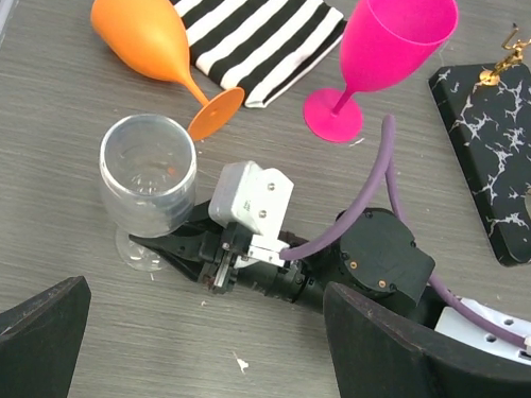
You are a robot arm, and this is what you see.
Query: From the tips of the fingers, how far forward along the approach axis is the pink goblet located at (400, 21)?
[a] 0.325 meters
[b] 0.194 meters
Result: a
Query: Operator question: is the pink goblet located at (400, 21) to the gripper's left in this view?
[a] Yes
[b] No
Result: b
